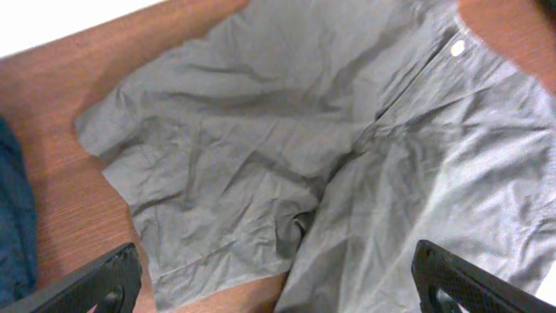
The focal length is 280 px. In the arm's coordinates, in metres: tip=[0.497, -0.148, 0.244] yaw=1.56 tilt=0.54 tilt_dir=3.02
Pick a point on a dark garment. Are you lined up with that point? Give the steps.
Dark garment: at (18, 217)
Spot straight below the gripper: (263, 201)
Offset right in the picture ≈ -0.269 m
Offset up in the picture ≈ -0.018 m
Picture right, in the arm's axes = (cos(yaw), sin(yaw)) = (cos(1.56), sin(1.56)) = (0.011, 1.000)
Picture up, in the arm's axes = (-sin(yaw), cos(yaw)) = (-1.000, 0.011)
Move = offset right × picture right + offset up × picture up = -0.269 × (0.011, 1.000) + (-0.018) × (-1.000, 0.011) = (0.015, -0.269) m
Goal = tip + move = (0.497, -0.148) + (0.015, -0.269) = (0.512, -0.417) m
Distance to move = √(0.015² + (-0.269)²) = 0.269 m
Lined up (within 0.02 m)? 0.269 ≥ 0.02, so no
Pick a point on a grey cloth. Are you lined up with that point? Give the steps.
Grey cloth: at (340, 133)
Spot straight below the gripper: (263, 201)
Offset right in the picture ≈ 0.098 m
Offset up in the picture ≈ 0.087 m
Picture right, in the arm's axes = (cos(yaw), sin(yaw)) = (cos(1.56), sin(1.56)) = (0.011, 1.000)
Picture up, in the arm's axes = (-sin(yaw), cos(yaw)) = (-1.000, 0.011)
Move = offset right × picture right + offset up × picture up = 0.098 × (0.011, 1.000) + 0.087 × (-1.000, 0.011) = (-0.086, 0.099) m
Goal = tip + move = (0.497, -0.148) + (-0.086, 0.099) = (0.411, -0.049) m
Distance to move = √((-0.086)² + 0.099²) = 0.131 m
Lined up (within 0.02 m)? 0.131 ≥ 0.02, so no
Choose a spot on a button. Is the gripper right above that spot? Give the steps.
Button: at (458, 48)
Spot straight below the gripper: (263, 201)
Offset right in the picture ≈ 0.264 m
Offset up in the picture ≈ 0.209 m
Picture right, in the arm's axes = (cos(yaw), sin(yaw)) = (cos(1.56), sin(1.56)) = (0.011, 1.000)
Picture up, in the arm's axes = (-sin(yaw), cos(yaw)) = (-1.000, 0.011)
Move = offset right × picture right + offset up × picture up = 0.264 × (0.011, 1.000) + 0.209 × (-1.000, 0.011) = (-0.206, 0.266) m
Goal = tip + move = (0.497, -0.148) + (-0.206, 0.266) = (0.291, 0.118) m
Distance to move = √((-0.206)² + 0.266²) = 0.336 m
Lined up (within 0.02 m)? 0.336 ≥ 0.02, so no
